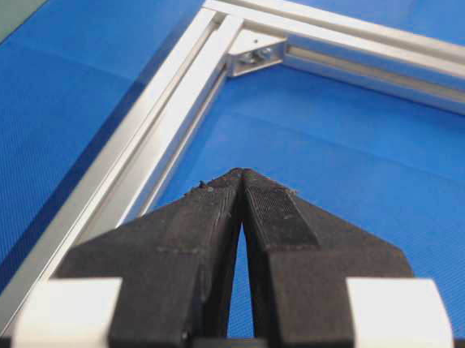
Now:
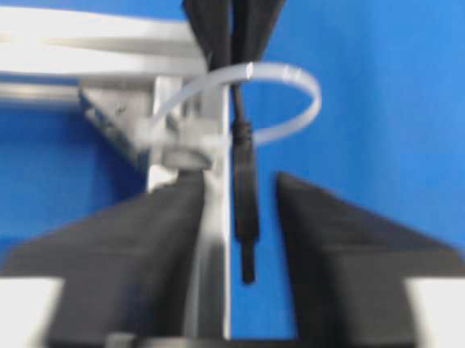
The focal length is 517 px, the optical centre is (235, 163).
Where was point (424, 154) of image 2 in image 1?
out of view
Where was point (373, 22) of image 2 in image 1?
out of view
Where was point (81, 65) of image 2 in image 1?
out of view
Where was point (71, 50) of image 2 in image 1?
out of view
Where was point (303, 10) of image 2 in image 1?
out of view
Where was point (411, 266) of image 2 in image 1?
on the gripper
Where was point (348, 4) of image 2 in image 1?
out of view
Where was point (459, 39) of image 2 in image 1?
out of view
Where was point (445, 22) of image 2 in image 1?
out of view
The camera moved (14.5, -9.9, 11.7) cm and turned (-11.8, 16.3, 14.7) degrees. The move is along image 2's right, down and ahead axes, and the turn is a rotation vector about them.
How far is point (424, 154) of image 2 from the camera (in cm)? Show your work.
In image 1: out of view, so can't triangulate
Depth by eye ≈ 24.0 cm
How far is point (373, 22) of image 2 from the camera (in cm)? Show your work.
In image 1: out of view, so can't triangulate
Depth by eye ≈ 27.7 cm
